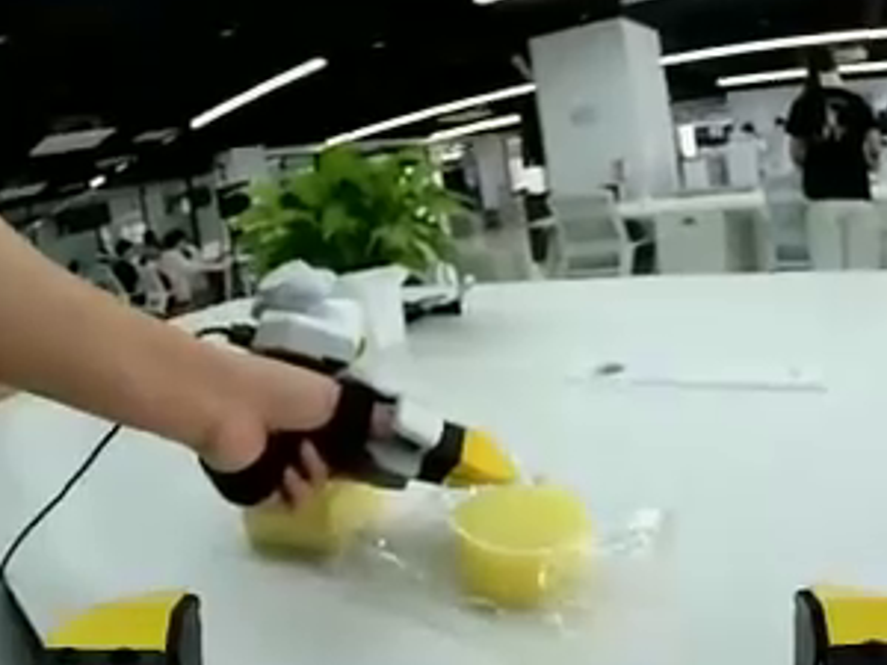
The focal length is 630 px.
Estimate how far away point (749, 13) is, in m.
5.312
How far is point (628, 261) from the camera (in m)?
3.541
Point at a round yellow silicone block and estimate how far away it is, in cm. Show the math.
Pixel: (527, 536)
Endpoints: (459, 546), (589, 546)
Apparent size = 589 - 459 = 130 px
Actual size ~ 7.1 cm
Depth = focal length * actual size / apparent size = 630 * 7.1 / 130 = 34.4 cm
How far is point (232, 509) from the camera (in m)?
0.480
